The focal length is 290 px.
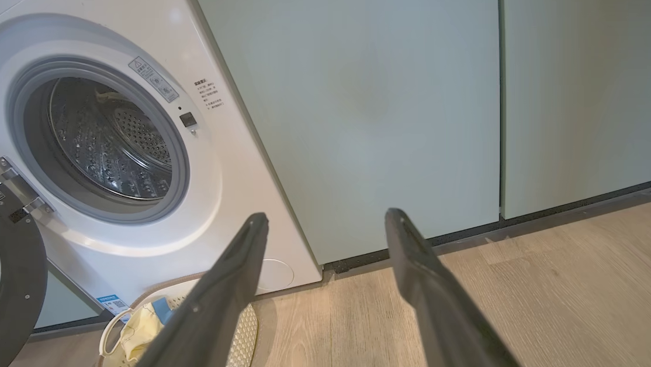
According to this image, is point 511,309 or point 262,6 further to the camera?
point 511,309

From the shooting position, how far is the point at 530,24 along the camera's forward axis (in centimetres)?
42.4

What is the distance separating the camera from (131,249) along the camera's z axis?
2.131 feet

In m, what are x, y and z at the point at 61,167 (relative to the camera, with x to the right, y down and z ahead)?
(-0.557, -0.033, 0.585)

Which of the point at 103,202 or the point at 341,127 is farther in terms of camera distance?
the point at 103,202

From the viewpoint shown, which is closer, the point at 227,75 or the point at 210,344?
the point at 210,344

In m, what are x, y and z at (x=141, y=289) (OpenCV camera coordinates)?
(-0.460, 0.265, 0.708)

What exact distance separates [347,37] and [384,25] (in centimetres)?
5.6

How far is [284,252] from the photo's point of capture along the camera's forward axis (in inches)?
25.47

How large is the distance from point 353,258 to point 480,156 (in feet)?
1.16

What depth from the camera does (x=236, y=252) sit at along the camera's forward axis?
84 millimetres

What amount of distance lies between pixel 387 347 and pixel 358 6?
0.59 meters

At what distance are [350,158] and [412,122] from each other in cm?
12.4

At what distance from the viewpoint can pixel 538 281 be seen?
56.9cm

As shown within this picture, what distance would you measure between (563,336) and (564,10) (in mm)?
533

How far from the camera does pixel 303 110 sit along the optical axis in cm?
47.9

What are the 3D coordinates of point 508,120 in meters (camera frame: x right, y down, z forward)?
(0.328, -0.113, 0.504)

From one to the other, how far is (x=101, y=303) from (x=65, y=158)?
0.40 m

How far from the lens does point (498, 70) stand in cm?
45.7

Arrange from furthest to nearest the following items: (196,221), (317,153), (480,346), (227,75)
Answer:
1. (196,221)
2. (317,153)
3. (227,75)
4. (480,346)

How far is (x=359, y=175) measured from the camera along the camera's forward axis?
1.796 feet

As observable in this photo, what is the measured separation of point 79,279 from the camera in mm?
689

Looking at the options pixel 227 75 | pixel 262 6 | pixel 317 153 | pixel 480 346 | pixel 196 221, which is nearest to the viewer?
pixel 480 346
